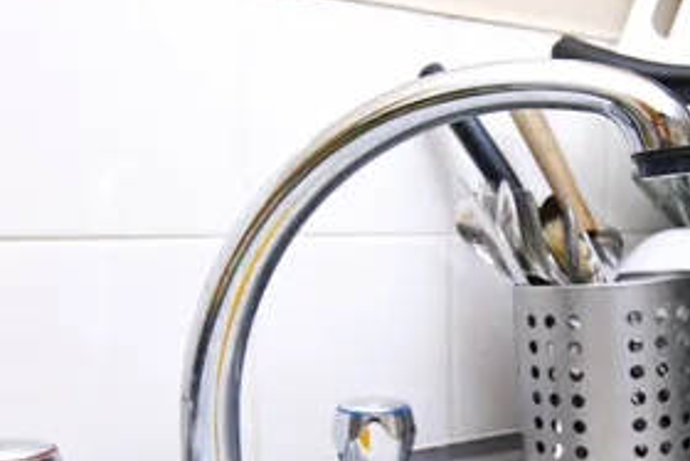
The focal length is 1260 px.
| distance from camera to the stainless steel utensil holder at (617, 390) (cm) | 68.9 |
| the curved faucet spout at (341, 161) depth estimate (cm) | 58.9 |
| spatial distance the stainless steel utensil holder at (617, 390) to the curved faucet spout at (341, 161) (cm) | 20.2 |
